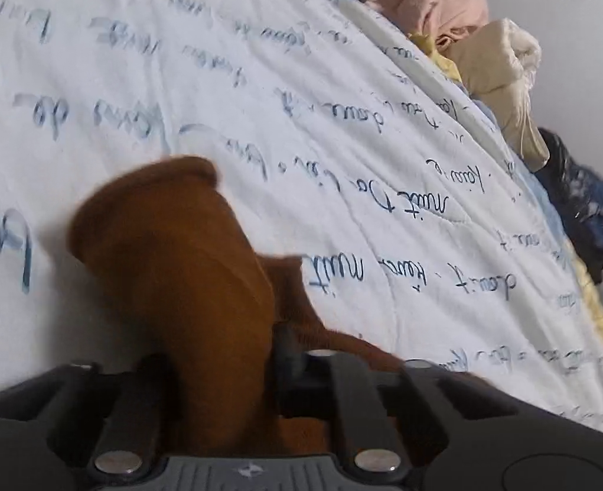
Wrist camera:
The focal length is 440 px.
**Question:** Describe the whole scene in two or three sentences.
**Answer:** A brown piece of fabric lies on a white sheet printed with blue handwriting-style words, with part of it between the dark jaws of a gripper at the bottom. In the upper right, a pile of cloth items in pink, cream, yellow and black sits near a plain pale wall.

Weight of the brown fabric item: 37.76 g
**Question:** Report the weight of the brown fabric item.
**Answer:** 37.76 g

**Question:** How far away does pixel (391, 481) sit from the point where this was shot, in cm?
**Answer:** 5.9

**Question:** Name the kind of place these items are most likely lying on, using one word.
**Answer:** Bed

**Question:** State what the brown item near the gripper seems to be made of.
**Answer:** It seems to be made of a soft, finely knitted fabric.

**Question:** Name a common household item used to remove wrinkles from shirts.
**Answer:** A clothes iron

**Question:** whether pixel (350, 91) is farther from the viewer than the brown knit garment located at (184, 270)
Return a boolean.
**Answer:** True

